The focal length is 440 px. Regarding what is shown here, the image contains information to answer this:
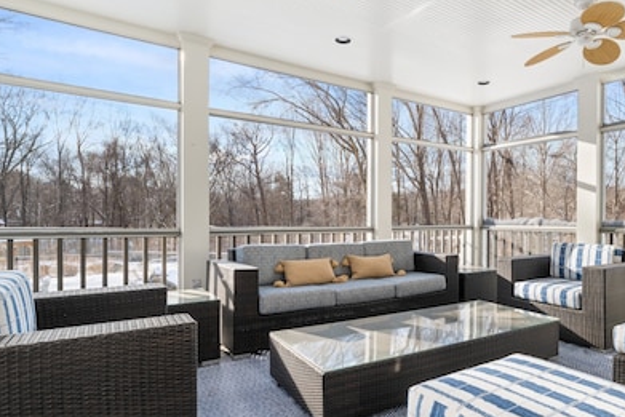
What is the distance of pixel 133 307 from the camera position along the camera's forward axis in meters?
2.78

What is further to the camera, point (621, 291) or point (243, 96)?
point (243, 96)

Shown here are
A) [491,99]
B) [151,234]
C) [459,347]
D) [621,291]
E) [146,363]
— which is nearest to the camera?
[146,363]

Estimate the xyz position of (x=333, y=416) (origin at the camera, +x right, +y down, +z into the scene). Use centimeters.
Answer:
(11, 101, 213)

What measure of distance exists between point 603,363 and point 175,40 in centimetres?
469

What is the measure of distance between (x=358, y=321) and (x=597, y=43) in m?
2.93

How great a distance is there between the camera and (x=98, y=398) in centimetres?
151

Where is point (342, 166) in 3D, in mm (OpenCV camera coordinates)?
(427, -523, 5701)

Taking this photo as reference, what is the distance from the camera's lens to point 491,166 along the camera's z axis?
655cm

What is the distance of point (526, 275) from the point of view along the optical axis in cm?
395

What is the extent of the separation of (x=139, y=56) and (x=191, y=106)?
621 millimetres

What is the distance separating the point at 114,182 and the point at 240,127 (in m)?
1.38

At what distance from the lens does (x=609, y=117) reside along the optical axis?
4.83 meters

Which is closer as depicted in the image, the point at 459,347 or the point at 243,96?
the point at 459,347

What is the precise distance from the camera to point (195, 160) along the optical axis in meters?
4.69

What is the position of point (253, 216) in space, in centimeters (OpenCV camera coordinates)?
(-62, 10, 516)

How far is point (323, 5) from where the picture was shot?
3820 mm

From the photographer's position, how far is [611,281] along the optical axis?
308cm

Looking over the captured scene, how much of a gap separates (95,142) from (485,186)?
5.15 m

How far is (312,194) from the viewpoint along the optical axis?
18.0 ft

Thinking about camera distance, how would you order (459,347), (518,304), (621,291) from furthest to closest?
(518,304) → (621,291) → (459,347)

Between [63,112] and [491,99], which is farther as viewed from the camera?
[491,99]

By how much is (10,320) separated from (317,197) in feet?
13.3
